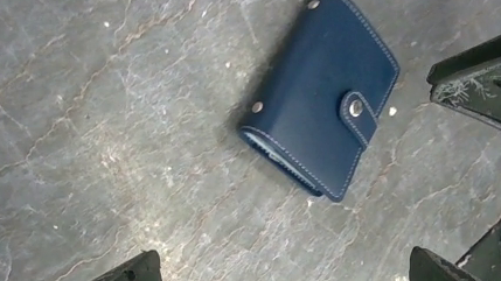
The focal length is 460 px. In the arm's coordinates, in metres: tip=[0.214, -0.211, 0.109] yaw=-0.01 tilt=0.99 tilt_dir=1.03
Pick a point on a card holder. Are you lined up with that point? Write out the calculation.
Card holder: pixel (318, 105)
Going straight down, the gripper lands at: (164, 233)
Error right in the image ≈ 0.082 m
Error up in the image ≈ 0.068 m
Image right, in the arm's axes = (cos(yaw), sin(yaw)) = (cos(-0.01), sin(-0.01)) = (1.000, -0.010)
Image up, in the arm's axes = (-sin(yaw), cos(yaw)) = (0.010, 1.000)
Move = error right · image right + error up · image up = 0.082 · (1.000, -0.010) + 0.068 · (0.010, 1.000) = (0.083, 0.067) m
New position = tip + move = (0.214, -0.211) + (0.083, 0.067) = (0.297, -0.144) m
Distance to move = √(0.083² + 0.067²) = 0.107 m
Lined up (within 0.02 m)? 0.107 ≥ 0.02, so no
